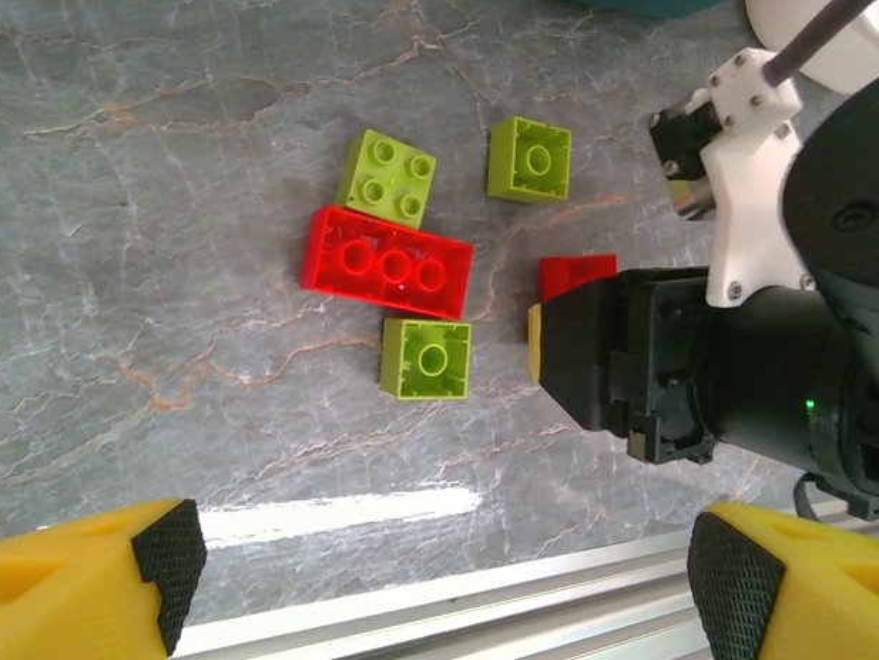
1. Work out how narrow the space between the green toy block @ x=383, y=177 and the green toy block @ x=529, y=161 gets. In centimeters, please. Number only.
3.5
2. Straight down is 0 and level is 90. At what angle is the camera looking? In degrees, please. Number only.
28
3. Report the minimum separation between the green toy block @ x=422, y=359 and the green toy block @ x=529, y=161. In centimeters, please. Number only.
5.9
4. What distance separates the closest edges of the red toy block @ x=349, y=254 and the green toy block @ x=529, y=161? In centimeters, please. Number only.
3.1
